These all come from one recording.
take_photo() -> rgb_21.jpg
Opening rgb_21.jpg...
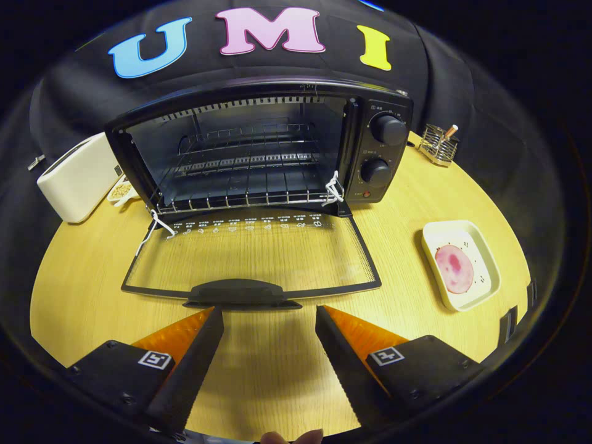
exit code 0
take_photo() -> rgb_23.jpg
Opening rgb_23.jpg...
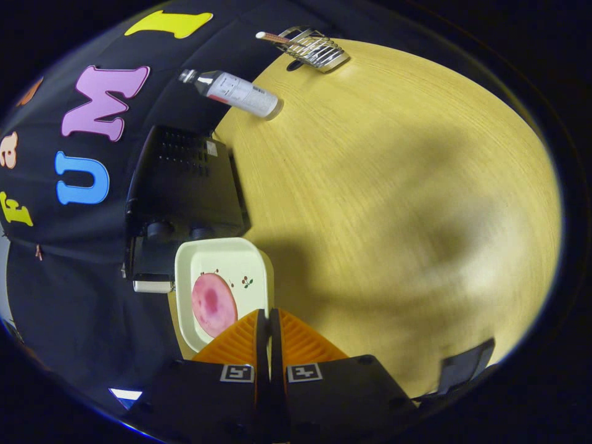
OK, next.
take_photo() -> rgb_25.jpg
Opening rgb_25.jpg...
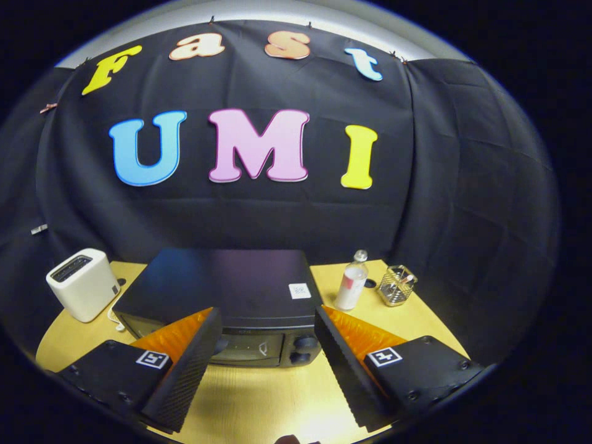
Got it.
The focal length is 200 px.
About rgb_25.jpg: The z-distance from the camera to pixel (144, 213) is 62.8 cm.
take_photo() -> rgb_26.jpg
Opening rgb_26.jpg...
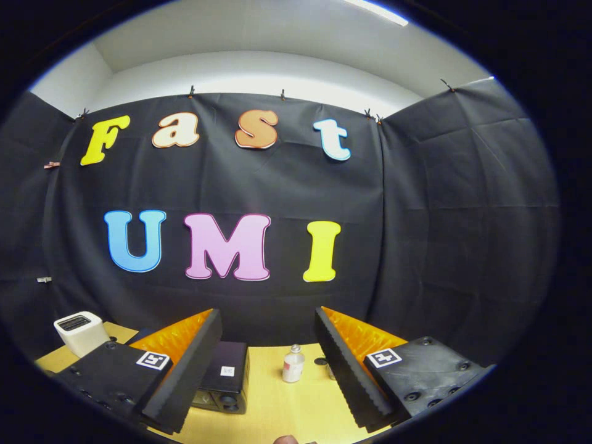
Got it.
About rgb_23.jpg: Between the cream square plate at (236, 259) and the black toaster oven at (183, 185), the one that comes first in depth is the cream square plate.
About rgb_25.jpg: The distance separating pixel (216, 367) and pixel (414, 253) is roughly 107.2 cm.
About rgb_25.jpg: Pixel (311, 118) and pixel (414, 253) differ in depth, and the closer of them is pixel (311, 118).
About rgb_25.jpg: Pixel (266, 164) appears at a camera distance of 70.7 cm.
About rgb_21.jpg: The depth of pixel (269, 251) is 23.3 cm.
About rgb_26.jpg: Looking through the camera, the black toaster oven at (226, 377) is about 28.0 cm away.
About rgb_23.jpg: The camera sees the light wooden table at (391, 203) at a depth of 17.7 cm.
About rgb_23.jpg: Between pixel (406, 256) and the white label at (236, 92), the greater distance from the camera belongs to the white label at (236, 92).
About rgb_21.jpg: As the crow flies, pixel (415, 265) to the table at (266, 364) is 22.7 cm.
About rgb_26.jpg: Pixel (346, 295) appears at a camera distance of 94.7 cm.
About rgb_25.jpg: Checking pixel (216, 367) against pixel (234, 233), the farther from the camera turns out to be pixel (234, 233).
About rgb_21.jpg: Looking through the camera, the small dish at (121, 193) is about 29.1 cm away.
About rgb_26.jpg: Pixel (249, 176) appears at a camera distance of 83.5 cm.
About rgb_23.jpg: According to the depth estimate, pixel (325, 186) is 23.4 cm from the camera.
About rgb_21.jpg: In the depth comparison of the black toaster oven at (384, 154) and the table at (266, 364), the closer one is the table.
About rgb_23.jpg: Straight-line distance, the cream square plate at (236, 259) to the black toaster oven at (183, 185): 16.2 cm.
